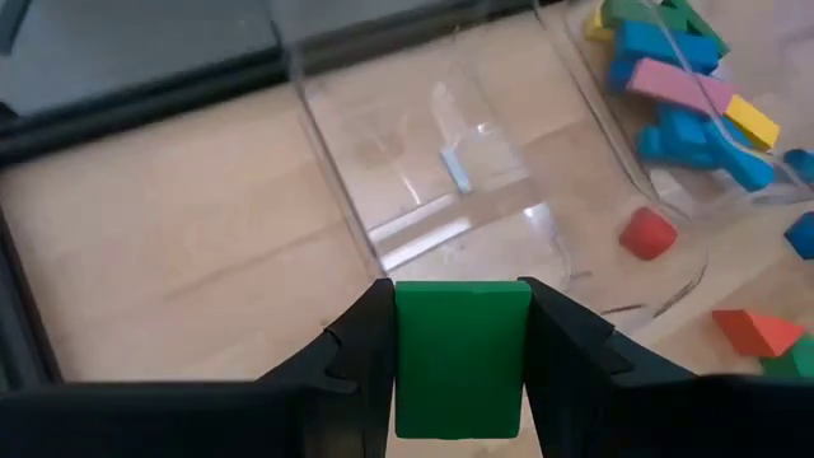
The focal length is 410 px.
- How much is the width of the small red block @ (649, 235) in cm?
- 4 centimeters
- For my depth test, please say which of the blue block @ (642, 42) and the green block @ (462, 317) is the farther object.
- The blue block
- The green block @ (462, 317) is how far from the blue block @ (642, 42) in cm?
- 36 centimeters
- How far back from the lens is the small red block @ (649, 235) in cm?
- 32 centimeters
